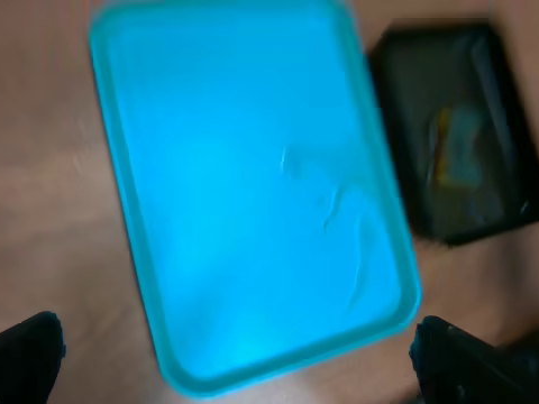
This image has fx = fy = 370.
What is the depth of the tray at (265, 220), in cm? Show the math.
Real span ≈ 30.7 cm
Edge pixels: (124, 210), (387, 146)
Apparent span = √((387 − 124)² + (210 − 146)²) = 271 px
Distance = focal length × real span ÷ apparent span = 370 × 30.7 ÷ 271 = 41.9 cm
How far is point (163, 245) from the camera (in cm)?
37.0
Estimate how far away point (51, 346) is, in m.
0.091
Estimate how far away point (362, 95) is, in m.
0.438
